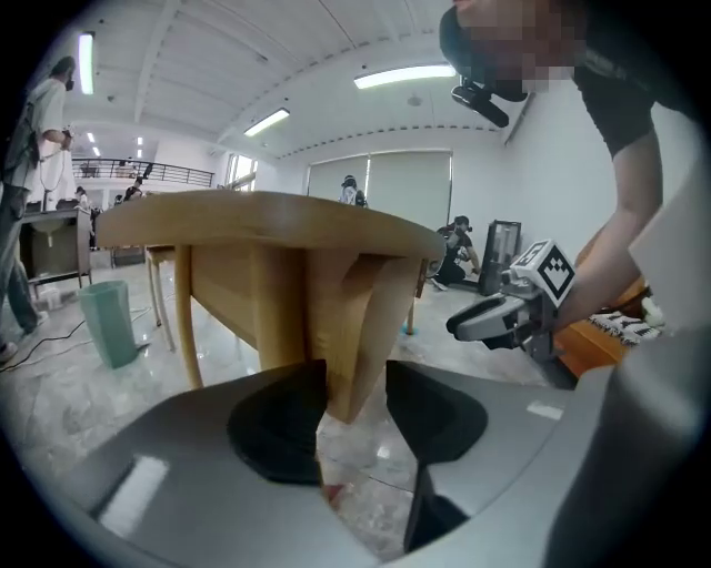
(1) Report the depth value at the point at [241, 166]. [feet] Digits only.
Solution: 16.9
(2) Along the viewing direction, how far away is the point at [486, 210]? [feet] Digits only.
Solution: 8.0
(3) Looking at this photo, would you say the point at [410, 342] is nearer to the camera than the point at [306, 146]? Write 1 for yes and 0 for no.
Solution: 1
(4) Tell me how far into the scene the point at [492, 195] sits, measured from the camera. [feet] Digits only.
Solution: 7.6
(5) Find the distance between the point at [410, 342] and the point at [486, 210]. [feet] Digits only.
Solution: 10.0
